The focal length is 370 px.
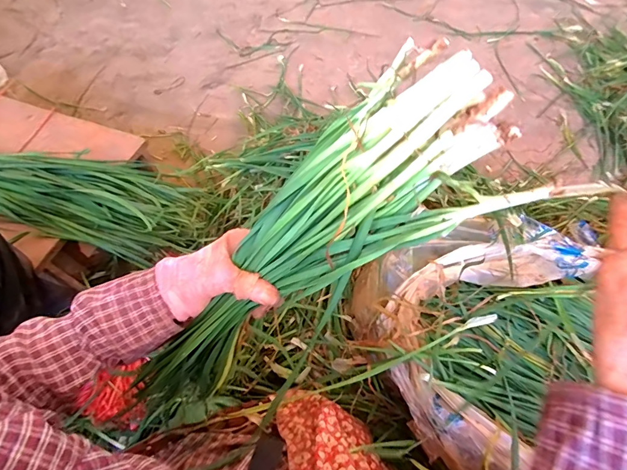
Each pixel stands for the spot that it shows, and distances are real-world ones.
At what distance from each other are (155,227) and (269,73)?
2.639 feet

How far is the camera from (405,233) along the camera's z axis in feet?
0.97

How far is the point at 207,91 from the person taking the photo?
3.994 ft

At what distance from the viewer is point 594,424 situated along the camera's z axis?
0.652 feet

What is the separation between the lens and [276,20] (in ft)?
4.62

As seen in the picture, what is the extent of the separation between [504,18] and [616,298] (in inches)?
58.40

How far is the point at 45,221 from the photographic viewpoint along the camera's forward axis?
66.3 centimetres

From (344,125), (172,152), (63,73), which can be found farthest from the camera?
(63,73)

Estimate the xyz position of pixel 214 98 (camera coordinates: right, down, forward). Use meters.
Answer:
(-0.318, -0.439, 1.199)

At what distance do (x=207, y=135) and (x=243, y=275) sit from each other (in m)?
0.90

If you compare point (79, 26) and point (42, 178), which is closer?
point (42, 178)

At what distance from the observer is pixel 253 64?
4.201 feet

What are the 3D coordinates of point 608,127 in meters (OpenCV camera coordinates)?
(0.854, -0.310, 1.047)

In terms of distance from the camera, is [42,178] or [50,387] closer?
[50,387]

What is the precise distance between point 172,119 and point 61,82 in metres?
0.43

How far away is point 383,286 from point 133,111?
1.03 m

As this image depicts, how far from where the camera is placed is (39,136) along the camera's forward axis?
2.552 ft

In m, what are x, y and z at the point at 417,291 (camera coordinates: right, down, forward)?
(0.155, 0.083, 0.544)

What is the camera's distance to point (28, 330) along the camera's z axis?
0.35 metres

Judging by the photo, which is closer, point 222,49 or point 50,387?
point 50,387

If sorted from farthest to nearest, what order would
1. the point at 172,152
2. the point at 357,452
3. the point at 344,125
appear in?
the point at 172,152
the point at 357,452
the point at 344,125

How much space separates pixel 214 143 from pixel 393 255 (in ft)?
2.45

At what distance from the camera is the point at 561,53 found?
1.29 metres
